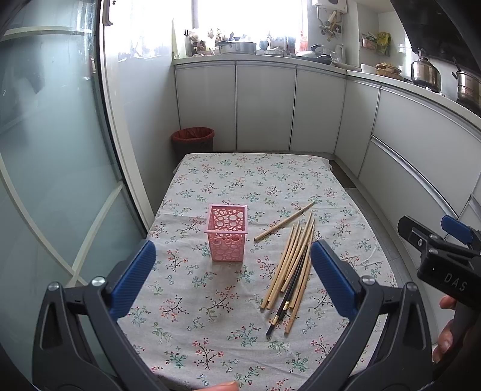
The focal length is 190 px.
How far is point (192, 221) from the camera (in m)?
0.467
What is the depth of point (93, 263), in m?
0.261
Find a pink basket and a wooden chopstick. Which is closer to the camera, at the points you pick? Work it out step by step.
Pink basket: pixel (218, 231), depth ≈ 31.7 cm
Wooden chopstick: pixel (278, 226), depth ≈ 44.7 cm
Depths: 31.7 < 44.7
Answer: pink basket
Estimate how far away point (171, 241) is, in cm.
41.0
